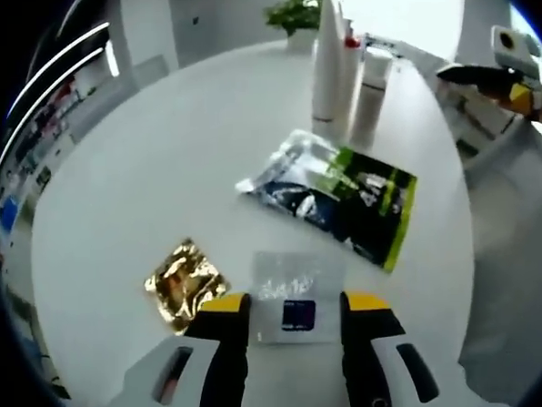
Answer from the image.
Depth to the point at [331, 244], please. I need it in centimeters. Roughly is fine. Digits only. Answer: 15
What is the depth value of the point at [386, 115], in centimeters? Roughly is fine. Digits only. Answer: 28
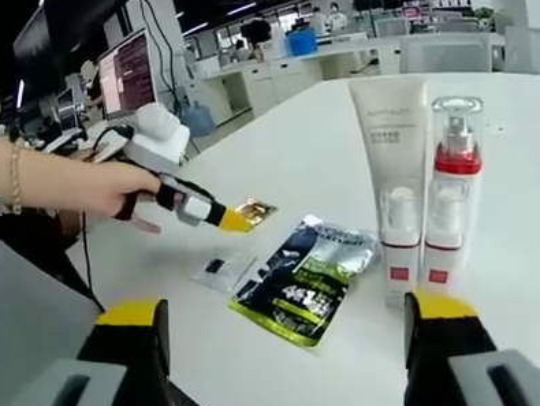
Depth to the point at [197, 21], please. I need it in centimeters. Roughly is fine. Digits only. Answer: 469
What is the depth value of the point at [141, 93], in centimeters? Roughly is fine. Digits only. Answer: 66
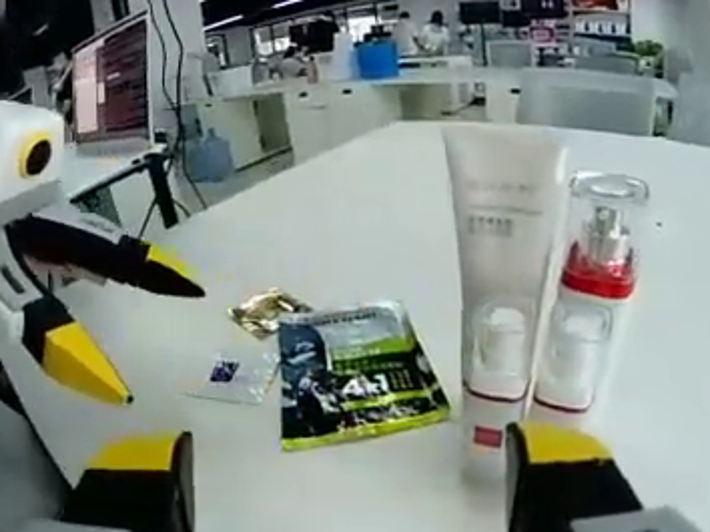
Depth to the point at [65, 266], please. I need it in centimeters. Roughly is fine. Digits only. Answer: 22
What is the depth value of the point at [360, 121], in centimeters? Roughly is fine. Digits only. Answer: 275
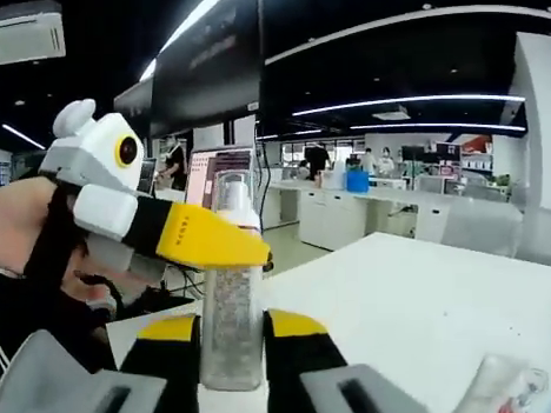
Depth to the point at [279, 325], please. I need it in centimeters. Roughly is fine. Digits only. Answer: 10
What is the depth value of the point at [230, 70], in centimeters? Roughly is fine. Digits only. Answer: 48
